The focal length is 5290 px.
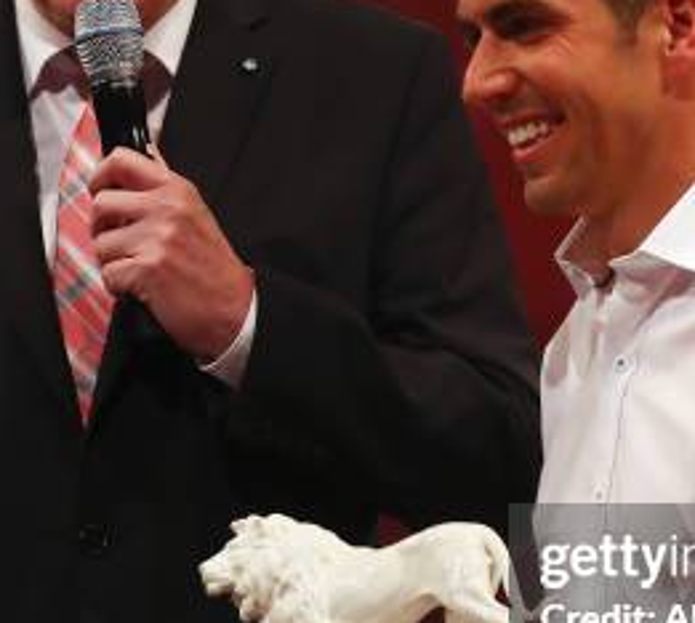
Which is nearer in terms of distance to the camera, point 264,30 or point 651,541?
point 651,541

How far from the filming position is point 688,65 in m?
3.90

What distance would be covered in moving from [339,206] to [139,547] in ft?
1.23

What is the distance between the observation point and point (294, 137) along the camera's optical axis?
14.5 feet

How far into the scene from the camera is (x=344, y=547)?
3614 mm

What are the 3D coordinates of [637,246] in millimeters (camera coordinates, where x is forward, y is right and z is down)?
(3842, 211, -47)

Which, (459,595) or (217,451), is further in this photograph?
(217,451)

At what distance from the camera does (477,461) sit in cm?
416

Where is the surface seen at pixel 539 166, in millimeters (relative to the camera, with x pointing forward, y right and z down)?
(3901, 141, -107)

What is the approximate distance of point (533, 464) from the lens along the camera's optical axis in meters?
4.25

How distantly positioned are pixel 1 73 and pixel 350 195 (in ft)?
1.13

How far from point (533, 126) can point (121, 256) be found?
1.10ft

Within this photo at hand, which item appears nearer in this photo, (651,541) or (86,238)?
(651,541)

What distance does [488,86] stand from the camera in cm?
386

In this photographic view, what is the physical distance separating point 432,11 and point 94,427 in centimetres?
545

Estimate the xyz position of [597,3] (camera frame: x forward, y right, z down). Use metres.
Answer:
(3.87, 0.18, -0.23)

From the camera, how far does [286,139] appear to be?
442 centimetres

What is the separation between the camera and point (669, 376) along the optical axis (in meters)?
3.66

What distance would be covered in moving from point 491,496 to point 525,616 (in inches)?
16.2

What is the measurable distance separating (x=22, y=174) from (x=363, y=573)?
93cm

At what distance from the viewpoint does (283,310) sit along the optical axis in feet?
13.0
